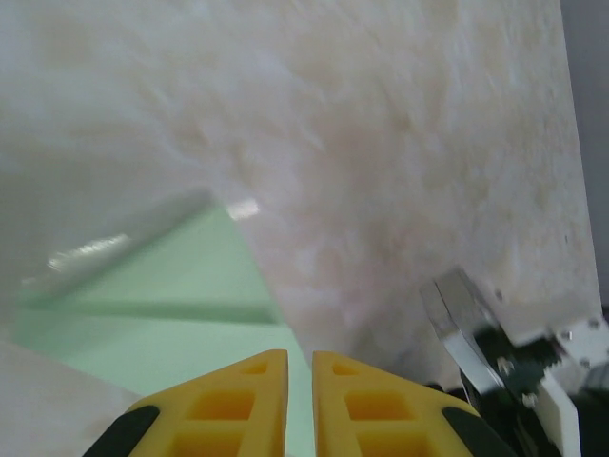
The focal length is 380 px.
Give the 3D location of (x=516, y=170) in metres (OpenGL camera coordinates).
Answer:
(0.213, 0.059, -0.363)

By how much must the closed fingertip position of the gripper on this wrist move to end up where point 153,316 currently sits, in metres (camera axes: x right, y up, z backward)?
(-0.057, 0.002, -0.050)

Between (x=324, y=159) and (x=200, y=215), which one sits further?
(x=324, y=159)

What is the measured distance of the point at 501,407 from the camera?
16.2 cm

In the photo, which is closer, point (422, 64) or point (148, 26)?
point (148, 26)

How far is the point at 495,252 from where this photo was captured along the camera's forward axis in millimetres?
329

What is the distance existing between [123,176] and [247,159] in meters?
0.06

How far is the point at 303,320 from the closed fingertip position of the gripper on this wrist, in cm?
9.7

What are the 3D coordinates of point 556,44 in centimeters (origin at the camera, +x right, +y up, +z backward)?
(31.5, 22.9, -45.2)

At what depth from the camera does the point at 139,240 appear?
14.1cm

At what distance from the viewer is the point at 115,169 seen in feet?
0.45

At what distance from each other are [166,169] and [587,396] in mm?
200

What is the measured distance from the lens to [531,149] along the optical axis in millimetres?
390

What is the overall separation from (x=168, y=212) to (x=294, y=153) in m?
0.07

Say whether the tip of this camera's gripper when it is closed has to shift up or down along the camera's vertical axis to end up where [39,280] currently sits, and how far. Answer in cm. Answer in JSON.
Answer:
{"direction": "up", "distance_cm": 1.8}

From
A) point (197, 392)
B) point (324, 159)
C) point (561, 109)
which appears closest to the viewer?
point (197, 392)

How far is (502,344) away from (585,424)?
6.4 centimetres

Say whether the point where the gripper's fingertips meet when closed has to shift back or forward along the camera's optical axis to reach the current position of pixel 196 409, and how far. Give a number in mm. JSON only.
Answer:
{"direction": "back", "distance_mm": 25}

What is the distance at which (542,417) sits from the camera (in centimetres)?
15.5

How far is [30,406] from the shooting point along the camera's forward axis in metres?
0.12

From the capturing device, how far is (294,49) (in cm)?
19.2

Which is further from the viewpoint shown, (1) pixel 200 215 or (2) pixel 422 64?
(2) pixel 422 64

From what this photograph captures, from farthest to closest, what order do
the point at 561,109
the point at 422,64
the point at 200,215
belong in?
the point at 561,109 → the point at 422,64 → the point at 200,215

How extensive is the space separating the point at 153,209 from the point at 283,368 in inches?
3.62

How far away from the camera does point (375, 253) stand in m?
0.23

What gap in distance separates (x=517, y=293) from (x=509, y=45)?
0.24 m

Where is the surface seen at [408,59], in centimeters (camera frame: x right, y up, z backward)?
(7.6, 11.9, -25.6)
